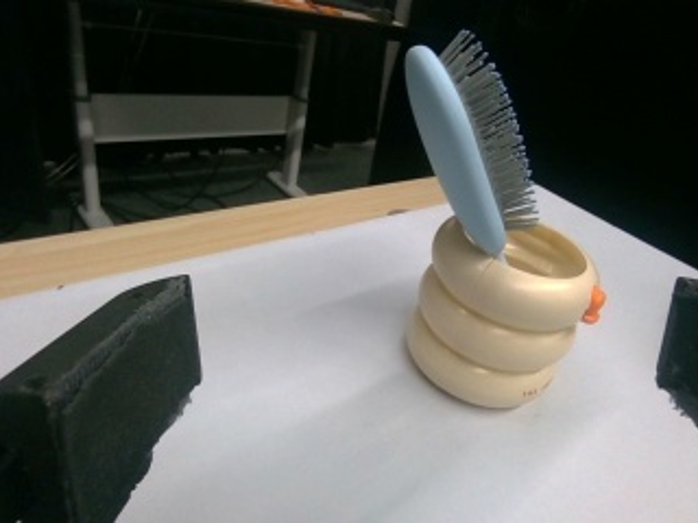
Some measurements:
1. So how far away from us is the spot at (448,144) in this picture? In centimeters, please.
Close to 21.4 cm.
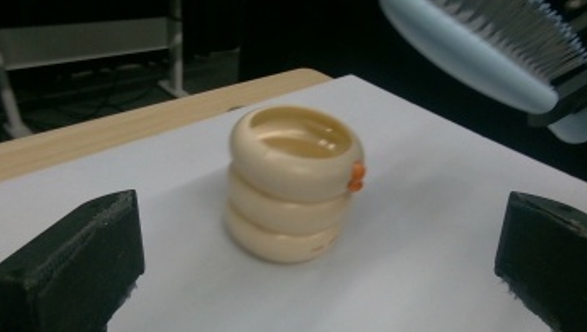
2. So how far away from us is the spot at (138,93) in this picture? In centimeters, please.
Close to 183.1 cm.
